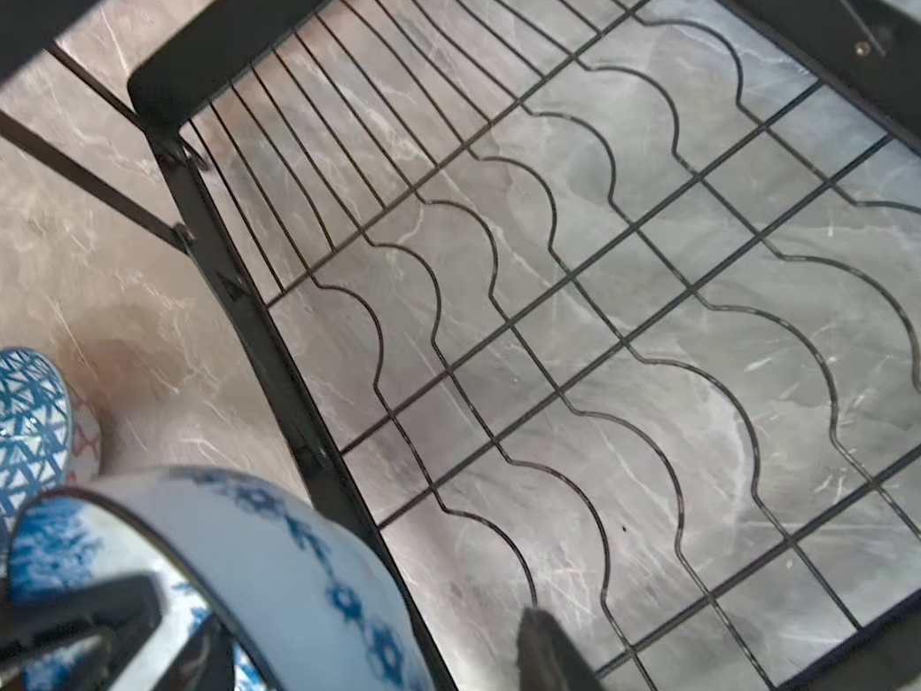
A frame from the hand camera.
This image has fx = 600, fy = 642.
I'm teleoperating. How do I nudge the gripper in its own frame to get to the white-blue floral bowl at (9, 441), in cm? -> Go 22.4 cm left, 15.3 cm down and 23.6 cm forward.
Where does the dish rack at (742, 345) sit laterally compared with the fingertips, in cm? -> Roughly 16.5 cm right.
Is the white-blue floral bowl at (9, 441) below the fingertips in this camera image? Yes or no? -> No.
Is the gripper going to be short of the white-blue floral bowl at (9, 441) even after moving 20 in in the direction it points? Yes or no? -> no
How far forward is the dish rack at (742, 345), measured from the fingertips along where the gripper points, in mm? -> 163 mm forward.
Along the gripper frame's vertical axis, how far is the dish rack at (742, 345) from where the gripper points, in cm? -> The up/down offset of the dish rack at (742, 345) from the tool axis, in the gripper's own frame, is 4.7 cm down.
